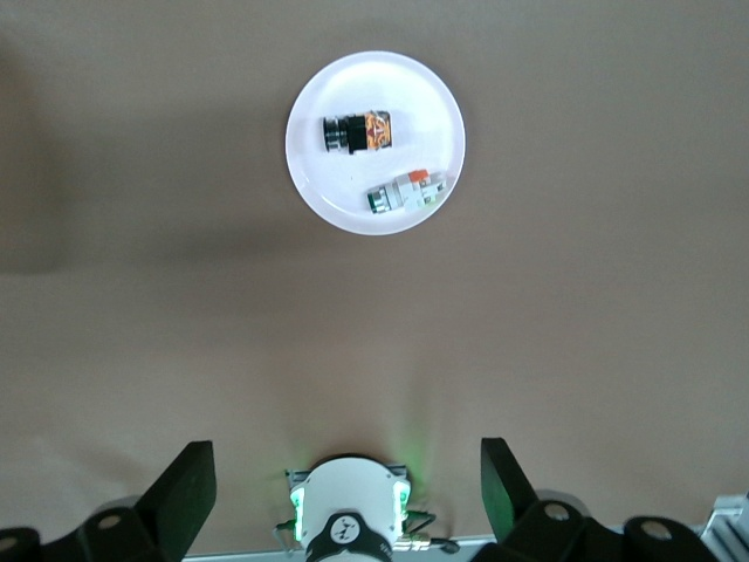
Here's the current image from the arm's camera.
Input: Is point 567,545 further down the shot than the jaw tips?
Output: yes
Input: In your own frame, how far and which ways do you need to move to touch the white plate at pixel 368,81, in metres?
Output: right by 0.005 meters / up by 0.224 meters / forward by 0.308 meters
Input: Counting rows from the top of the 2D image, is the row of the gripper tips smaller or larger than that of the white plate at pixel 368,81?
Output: larger
